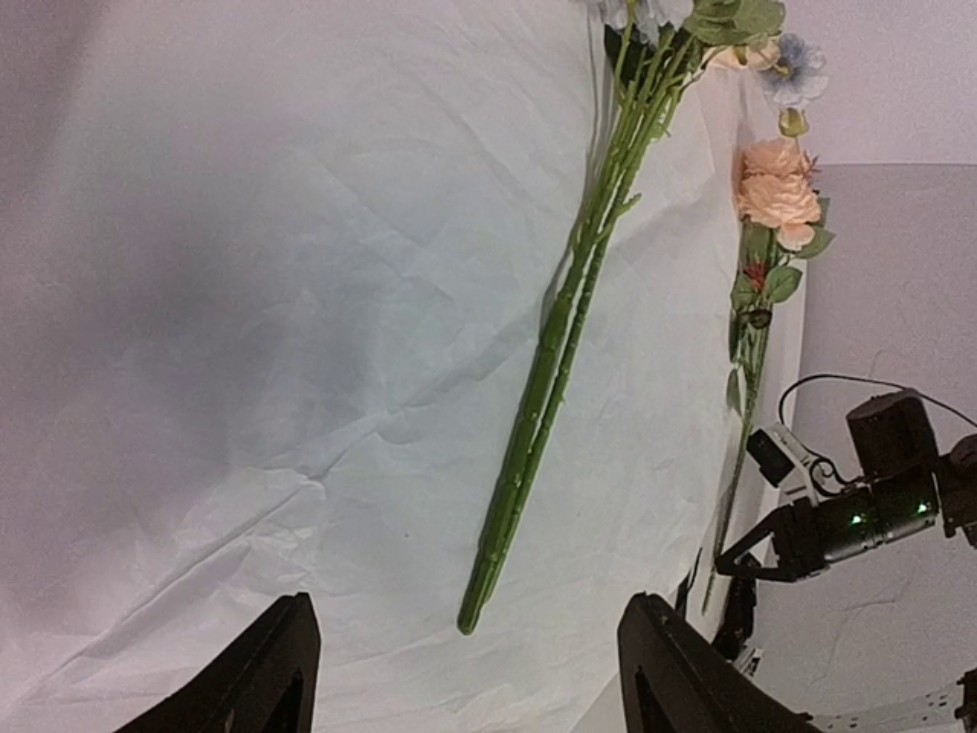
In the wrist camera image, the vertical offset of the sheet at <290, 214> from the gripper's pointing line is 0.065 m up.
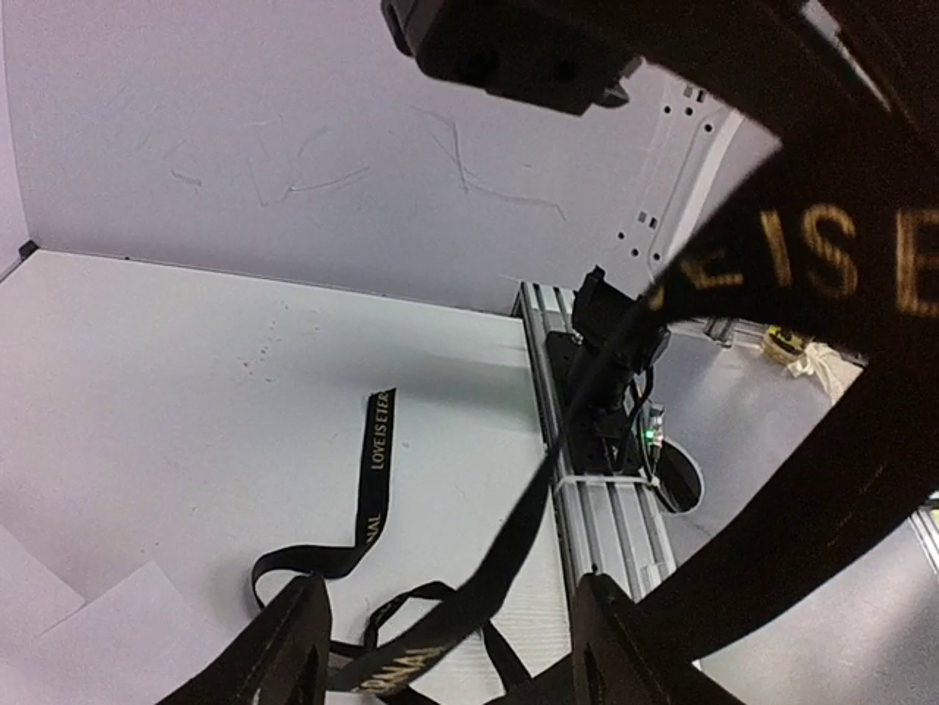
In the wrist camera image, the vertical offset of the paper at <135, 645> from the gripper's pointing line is 0.156 m down.
